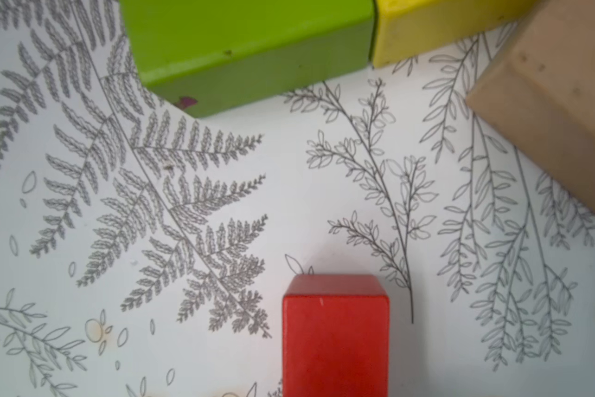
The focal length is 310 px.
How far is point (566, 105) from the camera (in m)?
0.077
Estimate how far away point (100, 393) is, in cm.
11.8
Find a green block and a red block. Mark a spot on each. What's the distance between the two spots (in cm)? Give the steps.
Green block: at (240, 31), depth ≈ 7.7 cm
Red block: at (336, 309), depth ≈ 8.1 cm
Offset across the image ≈ 7.0 cm
Depth offset = 8.1 − 7.7 = 0.4 cm
Straight-line distance = √(offset across the image² + depth offset²) = √(7.0² + 0.4²) = 7.0 cm
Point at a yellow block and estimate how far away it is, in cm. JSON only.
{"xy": [441, 2], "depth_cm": 7.7}
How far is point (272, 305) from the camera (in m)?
0.112
